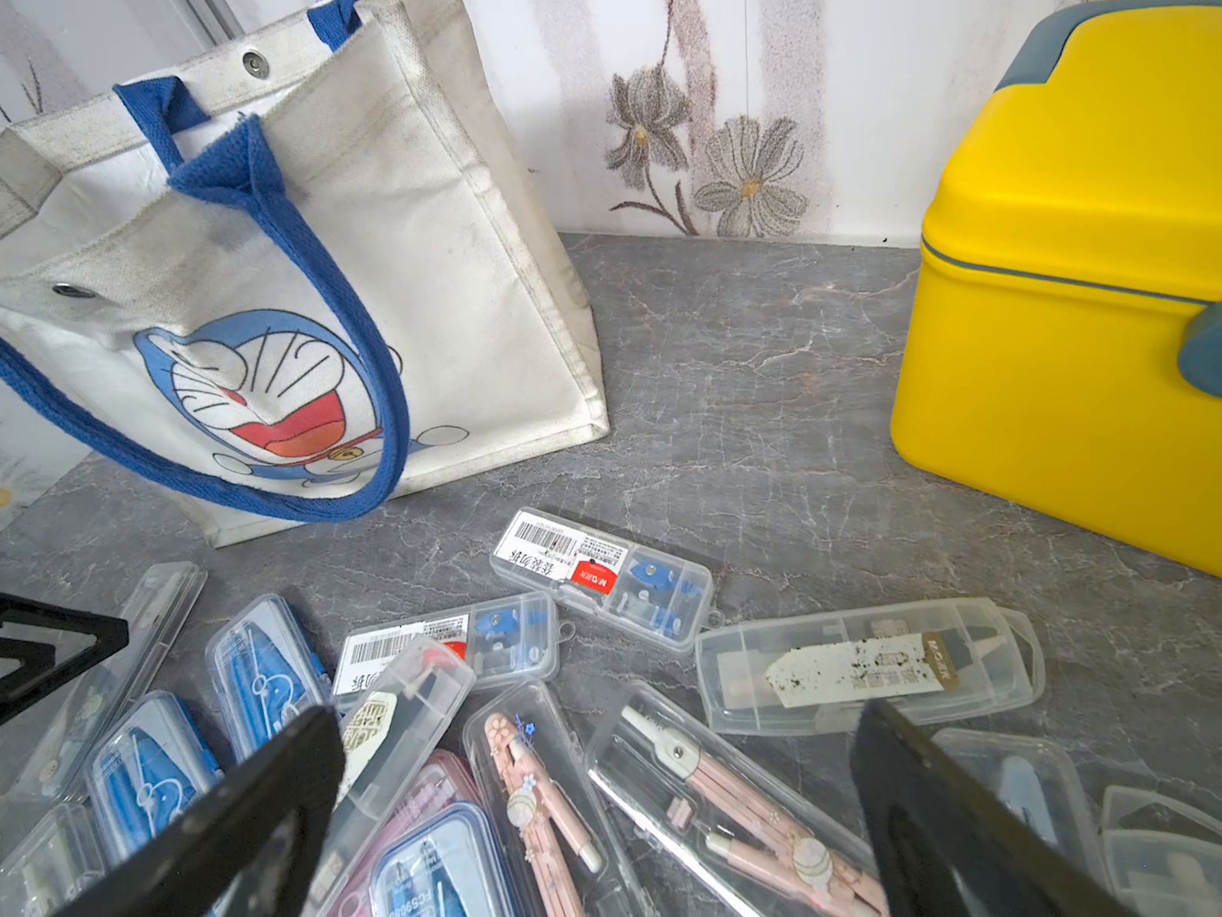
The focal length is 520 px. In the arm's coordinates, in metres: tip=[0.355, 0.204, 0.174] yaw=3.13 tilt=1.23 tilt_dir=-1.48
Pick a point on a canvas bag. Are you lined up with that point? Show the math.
Canvas bag: pixel (304, 329)
Spot straight below the gripper: (698, 863)
Gap right in the picture ≈ -0.134 m
Gap up in the picture ≈ 0.166 m
Picture right, in the arm's axes = (cos(yaw), sin(yaw)) = (cos(3.13), sin(3.13)) = (-1.000, 0.012)
Picture up, in the arm's axes = (-sin(yaw), cos(yaw)) = (-0.012, -1.000)
Move = gap right × picture right + gap up × picture up = -0.134 × (-1.000, 0.012) + 0.166 × (-0.012, -1.000) = (0.132, -0.168) m
New position = tip + move = (0.355, 0.204) + (0.132, -0.168) = (0.487, 0.036) m
Distance to move = √(0.132² + (-0.168)²) = 0.214 m
Lined up (within 0.02 m)? 0.214 ≥ 0.02, so no
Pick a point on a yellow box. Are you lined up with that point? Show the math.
Yellow box: pixel (1119, 208)
Spot straight below the gripper: (698, 863)
Gap right in the picture ≈ 0.163 m
Gap up in the picture ≈ 0.128 m
Picture right, in the arm's axes = (cos(yaw), sin(yaw)) = (cos(3.13), sin(3.13)) = (-1.000, 0.012)
Picture up, in the arm's axes = (-sin(yaw), cos(yaw)) = (-0.012, -1.000)
Move = gap right × picture right + gap up × picture up = 0.163 × (-1.000, 0.012) + 0.128 × (-0.012, -1.000) = (-0.165, -0.126) m
New position = tip + move = (0.355, 0.204) + (-0.165, -0.126) = (0.190, 0.078) m
Distance to move = √((-0.165)² + (-0.126)²) = 0.208 m
Lined up (within 0.02 m)? 0.208 ≥ 0.02, so no
